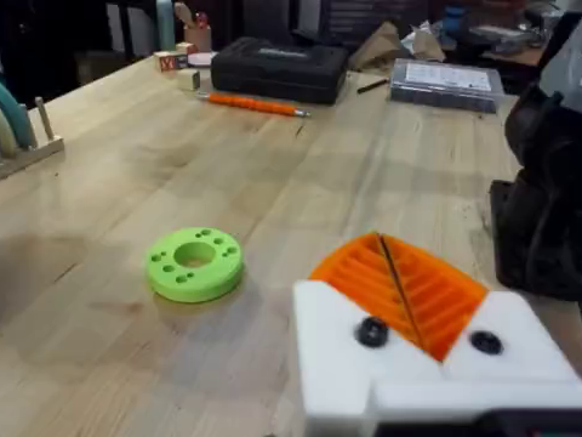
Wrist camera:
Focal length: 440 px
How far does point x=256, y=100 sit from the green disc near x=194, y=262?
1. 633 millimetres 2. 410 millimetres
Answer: 2
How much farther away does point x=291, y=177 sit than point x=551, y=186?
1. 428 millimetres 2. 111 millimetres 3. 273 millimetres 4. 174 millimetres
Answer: 4
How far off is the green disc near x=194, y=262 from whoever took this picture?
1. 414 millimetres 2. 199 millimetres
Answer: 1
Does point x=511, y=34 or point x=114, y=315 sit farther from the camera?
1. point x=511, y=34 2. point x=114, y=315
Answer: 1
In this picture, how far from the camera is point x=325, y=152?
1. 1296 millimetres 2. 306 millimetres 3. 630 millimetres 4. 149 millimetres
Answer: 3
